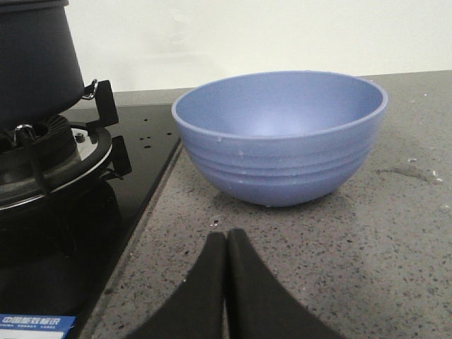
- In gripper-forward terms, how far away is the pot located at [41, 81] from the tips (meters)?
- About 0.179m along the axis.
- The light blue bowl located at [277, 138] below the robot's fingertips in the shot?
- No.
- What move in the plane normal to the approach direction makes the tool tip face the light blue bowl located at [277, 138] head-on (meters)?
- You'd go 0.027m to the right and 0.017m up.
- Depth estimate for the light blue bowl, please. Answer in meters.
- Maybe 0.189m.
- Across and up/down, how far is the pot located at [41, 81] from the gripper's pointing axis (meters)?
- The gripper should go 0.144m to the left and 0.034m up.
